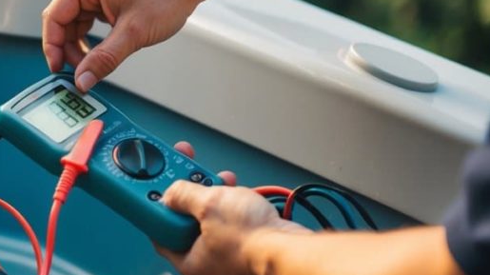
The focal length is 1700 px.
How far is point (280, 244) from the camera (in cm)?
115.3
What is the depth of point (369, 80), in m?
1.40
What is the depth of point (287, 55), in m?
1.43
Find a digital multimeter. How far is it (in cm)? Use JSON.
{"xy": [111, 161], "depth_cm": 135.5}
